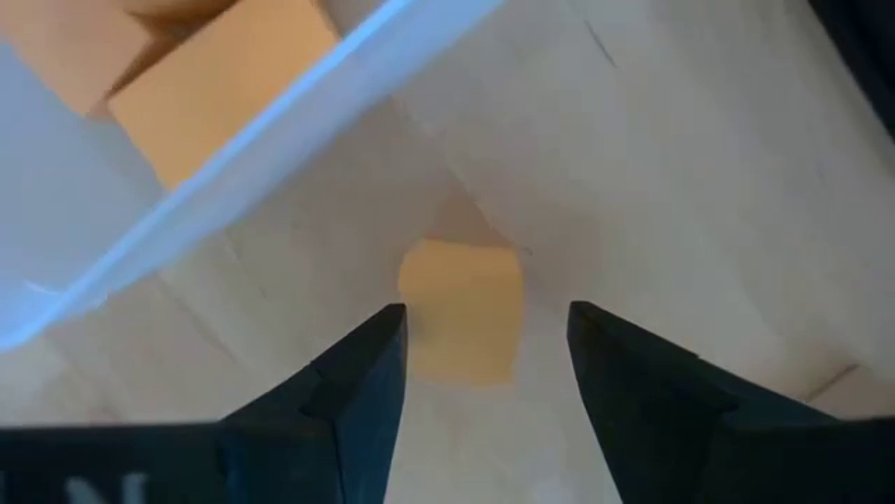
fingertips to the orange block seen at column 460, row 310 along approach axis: 0.014 meters
